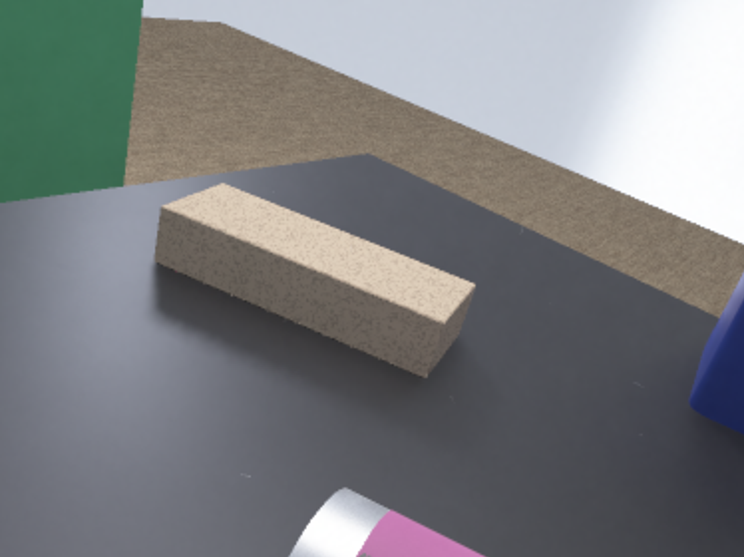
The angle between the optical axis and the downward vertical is 66 deg.
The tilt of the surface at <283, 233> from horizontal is 0 deg.
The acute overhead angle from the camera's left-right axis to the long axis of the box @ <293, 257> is 22 deg.
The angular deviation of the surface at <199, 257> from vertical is 0 deg.
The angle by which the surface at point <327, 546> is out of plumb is 69 deg.
